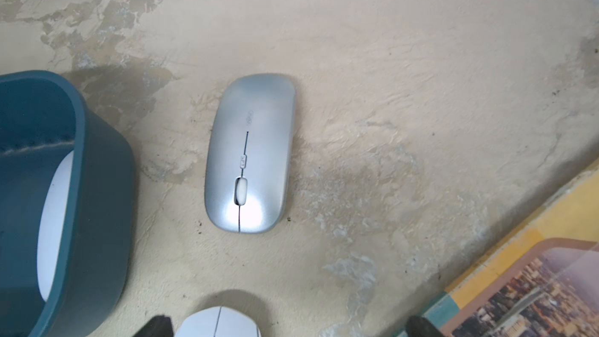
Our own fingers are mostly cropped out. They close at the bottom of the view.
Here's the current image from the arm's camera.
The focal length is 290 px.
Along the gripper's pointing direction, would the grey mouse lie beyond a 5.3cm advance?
yep

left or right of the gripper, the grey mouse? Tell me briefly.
Confirmed: left.

